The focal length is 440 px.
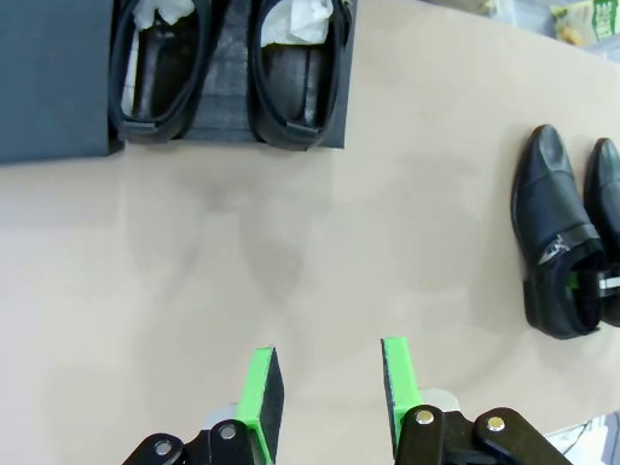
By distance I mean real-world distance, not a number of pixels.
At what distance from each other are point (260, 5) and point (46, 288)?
0.354m

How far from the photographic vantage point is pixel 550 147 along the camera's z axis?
1.625ft

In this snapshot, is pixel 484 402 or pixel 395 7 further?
pixel 484 402

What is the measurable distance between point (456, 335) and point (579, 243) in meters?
0.187

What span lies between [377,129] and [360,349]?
25.0 cm

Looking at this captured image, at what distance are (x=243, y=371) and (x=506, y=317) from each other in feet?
1.106

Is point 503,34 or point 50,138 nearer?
point 50,138

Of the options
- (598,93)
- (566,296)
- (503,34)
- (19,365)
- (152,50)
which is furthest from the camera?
(598,93)

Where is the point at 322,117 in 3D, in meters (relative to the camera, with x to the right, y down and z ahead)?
(0.009, -0.091, 0.341)

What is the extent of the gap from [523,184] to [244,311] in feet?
1.212

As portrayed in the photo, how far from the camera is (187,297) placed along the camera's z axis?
445mm

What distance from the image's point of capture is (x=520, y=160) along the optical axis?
0.522 meters

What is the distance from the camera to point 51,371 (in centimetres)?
41.2

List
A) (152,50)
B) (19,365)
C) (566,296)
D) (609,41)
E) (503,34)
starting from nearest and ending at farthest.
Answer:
(152,50) → (19,365) → (566,296) → (503,34) → (609,41)

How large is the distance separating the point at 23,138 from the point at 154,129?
0.558ft

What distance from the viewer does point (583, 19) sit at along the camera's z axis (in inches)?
55.93

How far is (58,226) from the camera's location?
1.360 feet

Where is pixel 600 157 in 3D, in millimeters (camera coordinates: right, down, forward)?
(408, -110, 522)

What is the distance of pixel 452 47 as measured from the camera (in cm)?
50.0

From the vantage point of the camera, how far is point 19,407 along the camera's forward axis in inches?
15.83

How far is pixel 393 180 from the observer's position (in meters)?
0.488

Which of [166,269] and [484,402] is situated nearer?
[166,269]

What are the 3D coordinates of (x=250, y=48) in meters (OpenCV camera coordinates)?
(-0.047, -0.143, 0.320)
